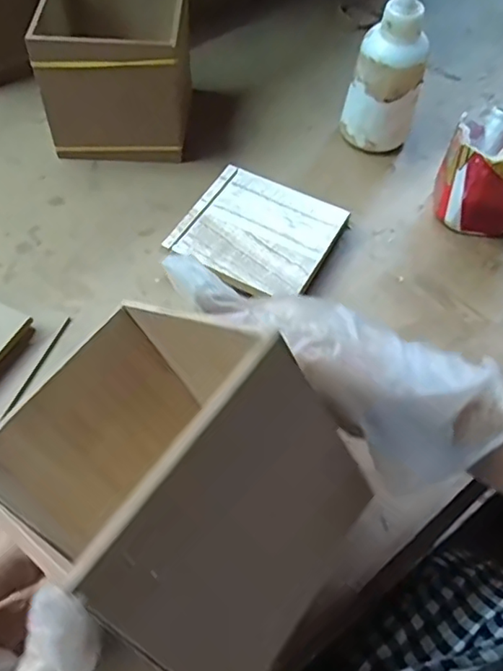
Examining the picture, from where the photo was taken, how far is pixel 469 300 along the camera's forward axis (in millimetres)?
433

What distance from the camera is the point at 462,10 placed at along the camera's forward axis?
0.642 meters

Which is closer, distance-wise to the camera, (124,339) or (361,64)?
(124,339)

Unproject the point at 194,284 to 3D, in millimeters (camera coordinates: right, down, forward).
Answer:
(-25, -22, 245)

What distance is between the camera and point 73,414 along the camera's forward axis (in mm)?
275

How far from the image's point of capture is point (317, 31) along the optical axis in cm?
61.0

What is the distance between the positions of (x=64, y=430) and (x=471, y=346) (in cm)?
28.4

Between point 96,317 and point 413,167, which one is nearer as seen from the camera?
point 96,317

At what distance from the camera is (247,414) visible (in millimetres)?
220

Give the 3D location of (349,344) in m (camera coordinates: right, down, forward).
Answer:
(0.043, 0.004, 0.249)

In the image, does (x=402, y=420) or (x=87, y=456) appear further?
(x=87, y=456)

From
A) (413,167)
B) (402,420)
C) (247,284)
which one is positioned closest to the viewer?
(402,420)

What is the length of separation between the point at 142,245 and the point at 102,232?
37mm

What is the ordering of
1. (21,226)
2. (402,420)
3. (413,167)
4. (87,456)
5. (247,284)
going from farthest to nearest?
(413,167), (21,226), (247,284), (87,456), (402,420)

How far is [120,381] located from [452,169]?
1.004ft

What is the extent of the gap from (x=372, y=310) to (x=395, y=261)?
0.164 feet

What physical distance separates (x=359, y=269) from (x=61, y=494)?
27.8 cm

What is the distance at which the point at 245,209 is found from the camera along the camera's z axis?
1.443ft

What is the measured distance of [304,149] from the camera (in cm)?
52.2

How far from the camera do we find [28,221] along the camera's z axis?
1.504 feet

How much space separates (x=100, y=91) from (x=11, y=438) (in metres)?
0.306

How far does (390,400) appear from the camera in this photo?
0.246 metres

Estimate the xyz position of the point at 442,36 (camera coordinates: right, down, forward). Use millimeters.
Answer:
(205, -322, 613)
